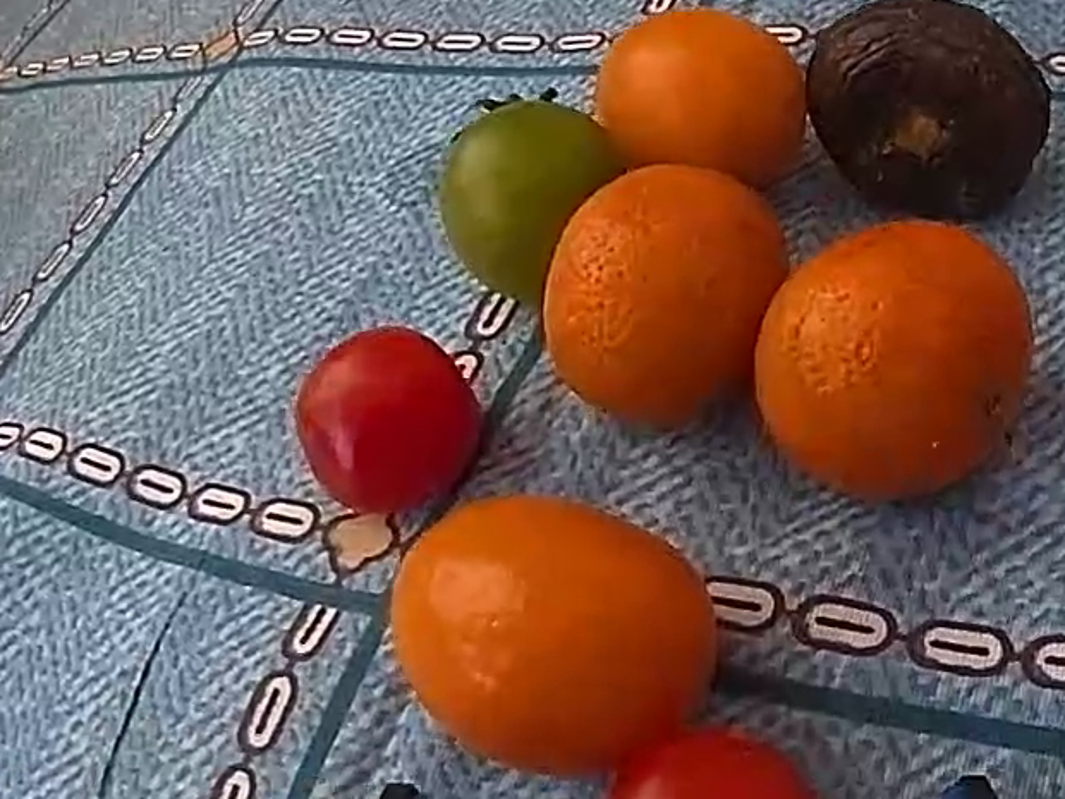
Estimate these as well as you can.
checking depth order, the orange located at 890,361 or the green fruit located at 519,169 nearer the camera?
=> the orange
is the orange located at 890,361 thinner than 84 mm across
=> yes
